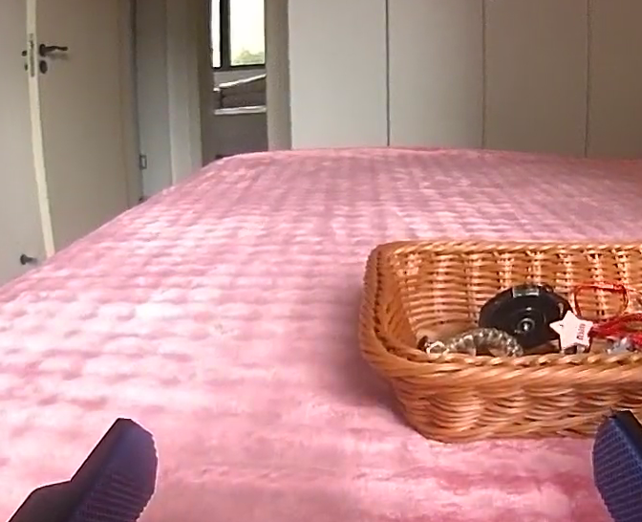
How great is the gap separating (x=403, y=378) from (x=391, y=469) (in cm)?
5.0

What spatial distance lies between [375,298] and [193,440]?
4.85 inches

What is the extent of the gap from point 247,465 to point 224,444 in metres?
0.023

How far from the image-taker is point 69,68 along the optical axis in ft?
7.285

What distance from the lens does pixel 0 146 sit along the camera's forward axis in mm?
1884

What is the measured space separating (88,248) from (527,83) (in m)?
1.819

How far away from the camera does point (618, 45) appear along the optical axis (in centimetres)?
192.8

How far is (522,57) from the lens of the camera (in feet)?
6.519

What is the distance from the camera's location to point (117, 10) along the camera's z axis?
263.0 cm

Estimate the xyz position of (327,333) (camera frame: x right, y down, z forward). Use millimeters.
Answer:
(4, 50, 410)

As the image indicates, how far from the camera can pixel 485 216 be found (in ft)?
2.423

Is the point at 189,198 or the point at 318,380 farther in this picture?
the point at 189,198

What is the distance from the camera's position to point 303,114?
2.116m

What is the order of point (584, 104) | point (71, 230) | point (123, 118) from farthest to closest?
point (123, 118) → point (71, 230) → point (584, 104)

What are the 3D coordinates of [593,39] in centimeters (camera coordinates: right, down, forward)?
(101.0, -84.1, 193.3)

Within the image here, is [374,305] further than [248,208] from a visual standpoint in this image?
No

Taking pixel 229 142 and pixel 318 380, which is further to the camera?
pixel 229 142

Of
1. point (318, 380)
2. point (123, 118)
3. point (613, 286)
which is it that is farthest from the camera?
point (123, 118)

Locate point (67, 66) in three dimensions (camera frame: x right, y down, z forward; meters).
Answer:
(-1.072, -0.803, 2.206)

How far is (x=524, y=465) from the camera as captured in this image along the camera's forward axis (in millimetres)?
259

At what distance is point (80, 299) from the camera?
0.493 meters

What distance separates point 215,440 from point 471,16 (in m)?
2.025

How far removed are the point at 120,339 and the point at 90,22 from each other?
242.1 centimetres
